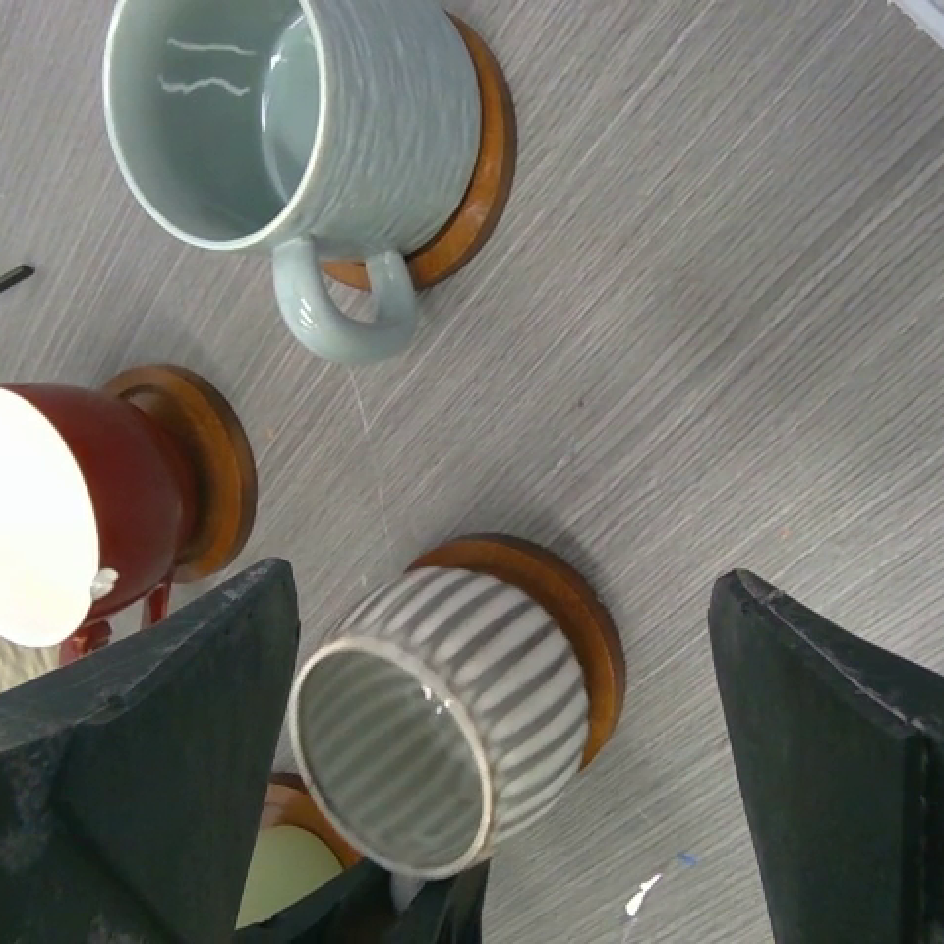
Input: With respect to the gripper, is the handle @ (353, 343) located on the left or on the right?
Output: Left.
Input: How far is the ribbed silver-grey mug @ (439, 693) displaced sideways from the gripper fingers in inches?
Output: Left 0.9 in.
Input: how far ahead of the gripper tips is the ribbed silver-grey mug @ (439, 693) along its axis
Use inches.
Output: 1.5 in.
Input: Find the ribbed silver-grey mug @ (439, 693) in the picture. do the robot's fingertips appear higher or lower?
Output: Higher.
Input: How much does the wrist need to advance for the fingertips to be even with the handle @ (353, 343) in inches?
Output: 5.2 in.
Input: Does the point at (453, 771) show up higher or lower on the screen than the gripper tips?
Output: Lower.
